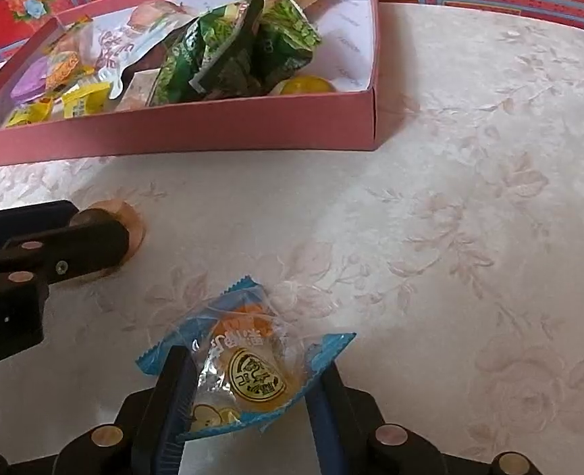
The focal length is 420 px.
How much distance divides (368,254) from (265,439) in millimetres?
74

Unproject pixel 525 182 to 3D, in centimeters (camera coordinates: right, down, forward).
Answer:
(10.1, -2.4, 15.7)

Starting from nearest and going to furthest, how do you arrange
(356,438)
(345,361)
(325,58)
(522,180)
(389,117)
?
1. (356,438)
2. (345,361)
3. (522,180)
4. (389,117)
5. (325,58)

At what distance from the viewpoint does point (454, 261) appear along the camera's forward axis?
14.3cm

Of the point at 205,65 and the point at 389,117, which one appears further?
the point at 389,117

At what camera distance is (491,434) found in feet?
0.350

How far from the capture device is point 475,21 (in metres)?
0.240

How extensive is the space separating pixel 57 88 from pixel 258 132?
0.161 m

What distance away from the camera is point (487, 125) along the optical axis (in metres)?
0.180

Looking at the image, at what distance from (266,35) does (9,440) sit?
20.8 cm

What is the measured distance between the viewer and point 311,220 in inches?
6.37

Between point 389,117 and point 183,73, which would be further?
point 389,117

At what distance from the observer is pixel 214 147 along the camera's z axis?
0.624ft

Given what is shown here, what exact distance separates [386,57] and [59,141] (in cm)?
19.1

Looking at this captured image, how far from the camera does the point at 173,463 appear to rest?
7.8cm

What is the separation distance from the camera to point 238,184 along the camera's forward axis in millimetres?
178

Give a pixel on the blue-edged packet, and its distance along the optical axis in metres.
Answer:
[245,372], 0.105 metres

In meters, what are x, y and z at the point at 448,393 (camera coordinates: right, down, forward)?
(0.050, 0.048, 0.117)
